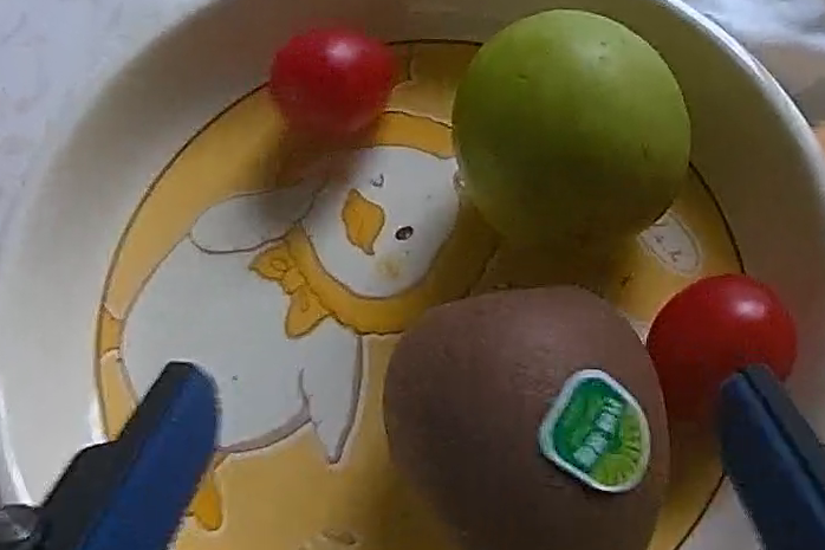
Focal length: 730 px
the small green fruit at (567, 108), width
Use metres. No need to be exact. 0.05 m
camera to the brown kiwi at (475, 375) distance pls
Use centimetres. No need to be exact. 12 cm
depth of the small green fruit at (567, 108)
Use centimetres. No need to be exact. 14 cm
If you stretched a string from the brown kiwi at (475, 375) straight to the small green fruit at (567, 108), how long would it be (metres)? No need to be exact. 0.06 m
